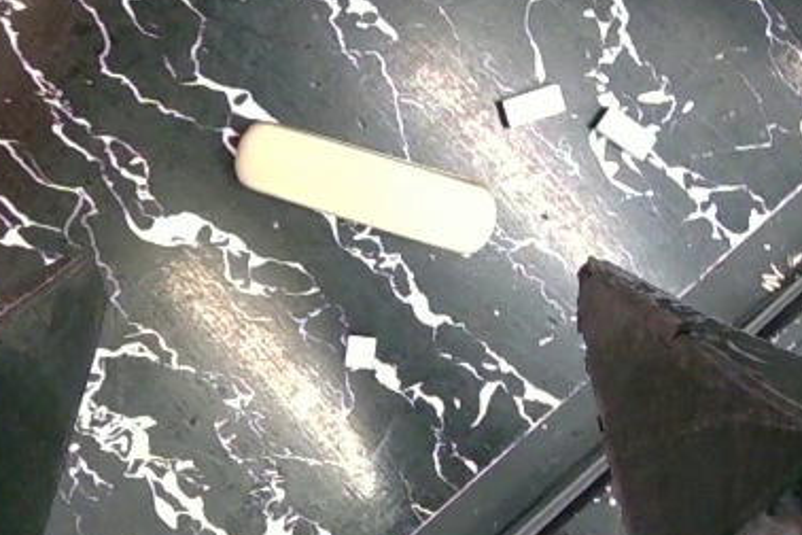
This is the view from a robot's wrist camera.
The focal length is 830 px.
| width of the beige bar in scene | 3 cm |
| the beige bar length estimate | 11 cm |
